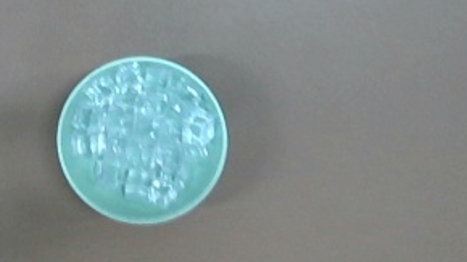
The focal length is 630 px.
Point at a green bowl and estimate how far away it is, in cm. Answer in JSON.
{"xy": [107, 200], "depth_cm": 51.3}
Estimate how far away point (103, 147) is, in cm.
51.2
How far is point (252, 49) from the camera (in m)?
0.538
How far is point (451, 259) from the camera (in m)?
0.570
